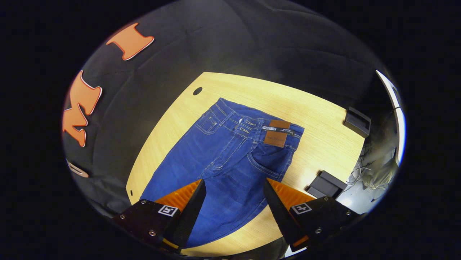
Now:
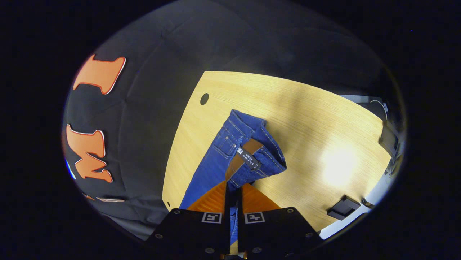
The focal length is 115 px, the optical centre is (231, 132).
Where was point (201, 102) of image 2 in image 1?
[194, 93]
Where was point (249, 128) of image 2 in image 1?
[232, 110]
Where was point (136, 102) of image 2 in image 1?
[142, 76]
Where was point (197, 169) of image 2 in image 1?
[172, 148]
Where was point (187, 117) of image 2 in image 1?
[177, 104]
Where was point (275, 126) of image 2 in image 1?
[253, 110]
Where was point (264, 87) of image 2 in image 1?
[250, 85]
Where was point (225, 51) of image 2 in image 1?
[227, 59]
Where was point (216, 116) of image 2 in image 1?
[204, 103]
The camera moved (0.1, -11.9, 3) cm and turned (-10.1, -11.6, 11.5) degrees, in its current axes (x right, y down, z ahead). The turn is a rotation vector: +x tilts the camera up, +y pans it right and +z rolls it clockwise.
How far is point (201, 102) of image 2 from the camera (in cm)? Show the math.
In image 1: (194, 93)
Lens distortion: too large to triangulate
Depth: about 42.8 cm
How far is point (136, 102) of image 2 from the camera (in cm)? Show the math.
In image 1: (142, 76)
Lens distortion: too large to triangulate
Depth: about 30.8 cm
